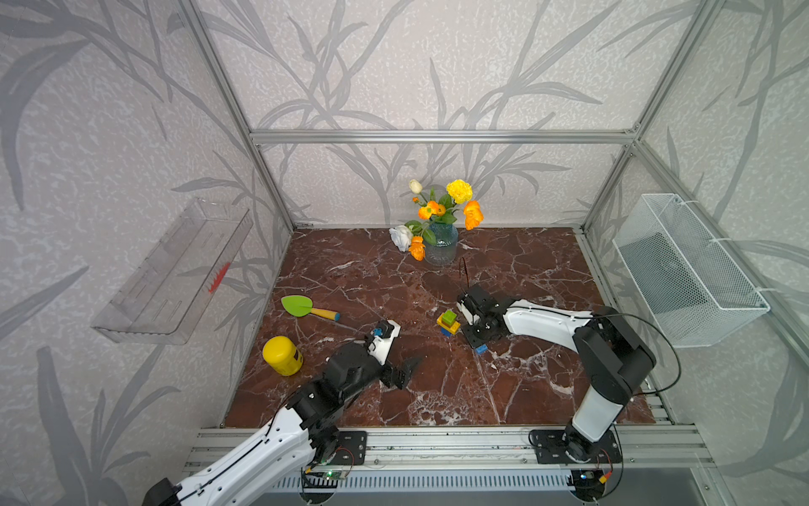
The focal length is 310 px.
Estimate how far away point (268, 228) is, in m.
1.122
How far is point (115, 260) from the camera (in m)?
0.574
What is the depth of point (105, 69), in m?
0.550
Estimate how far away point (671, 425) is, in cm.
81.1
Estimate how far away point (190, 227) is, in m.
0.746
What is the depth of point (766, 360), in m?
0.623
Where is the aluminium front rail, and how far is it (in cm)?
(658, 448), 76.7 cm
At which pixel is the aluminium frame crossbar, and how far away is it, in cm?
(254, 138), 95.0 cm
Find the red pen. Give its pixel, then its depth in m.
(218, 279), 0.683 m
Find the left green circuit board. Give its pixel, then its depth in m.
(329, 474), 0.717 m
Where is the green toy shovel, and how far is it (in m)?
(297, 305), 1.004 m
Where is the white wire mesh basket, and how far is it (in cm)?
(701, 308), 61.9 cm
